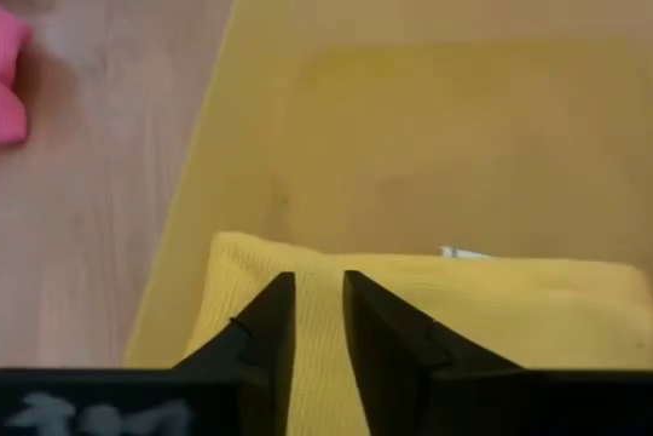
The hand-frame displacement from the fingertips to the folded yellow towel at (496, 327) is 0.07 metres to the right, 0.03 metres down and 0.02 metres forward.
